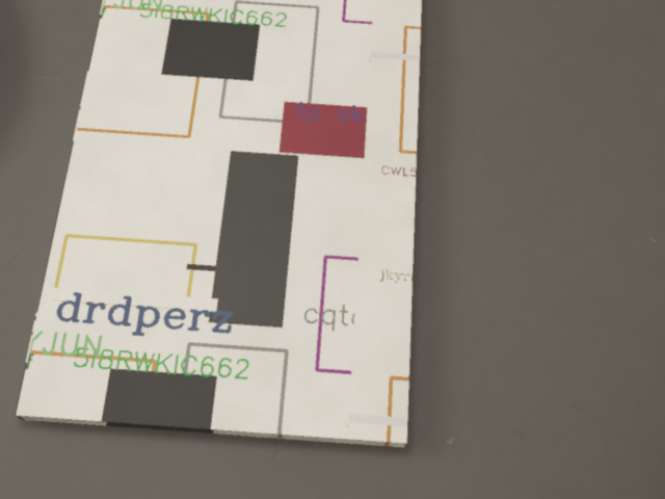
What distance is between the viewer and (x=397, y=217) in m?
0.412

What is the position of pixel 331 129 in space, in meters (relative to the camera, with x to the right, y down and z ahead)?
(0.000, -0.060, 0.430)

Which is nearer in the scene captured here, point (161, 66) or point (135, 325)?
point (135, 325)

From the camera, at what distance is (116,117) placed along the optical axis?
1.411ft

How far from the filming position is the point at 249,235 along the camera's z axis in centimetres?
40.7

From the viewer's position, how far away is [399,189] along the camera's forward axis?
1.370ft

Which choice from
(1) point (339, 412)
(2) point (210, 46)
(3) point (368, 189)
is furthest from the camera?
(2) point (210, 46)

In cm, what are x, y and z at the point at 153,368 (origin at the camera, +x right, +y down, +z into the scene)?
(-7.9, 5.3, 38.1)

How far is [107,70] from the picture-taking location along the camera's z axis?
44.1 centimetres

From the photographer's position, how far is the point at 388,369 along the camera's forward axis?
1.255 feet

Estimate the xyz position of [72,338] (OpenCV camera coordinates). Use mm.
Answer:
(-117, 40, 385)

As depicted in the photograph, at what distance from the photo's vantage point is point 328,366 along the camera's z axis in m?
0.383

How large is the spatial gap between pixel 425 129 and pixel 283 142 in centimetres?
7.5

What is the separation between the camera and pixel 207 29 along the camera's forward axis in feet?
1.483

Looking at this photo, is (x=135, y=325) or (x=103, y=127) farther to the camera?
(x=103, y=127)

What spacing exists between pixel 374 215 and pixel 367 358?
71 mm

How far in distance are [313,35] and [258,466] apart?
0.222 meters

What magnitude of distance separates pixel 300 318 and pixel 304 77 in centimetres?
13.0

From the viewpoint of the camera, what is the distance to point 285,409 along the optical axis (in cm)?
37.5

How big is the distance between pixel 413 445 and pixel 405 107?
0.168 meters

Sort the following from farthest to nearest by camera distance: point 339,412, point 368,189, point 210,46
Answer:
point 210,46
point 368,189
point 339,412

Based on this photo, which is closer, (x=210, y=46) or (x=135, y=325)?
(x=135, y=325)

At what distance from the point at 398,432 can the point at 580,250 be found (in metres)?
0.130
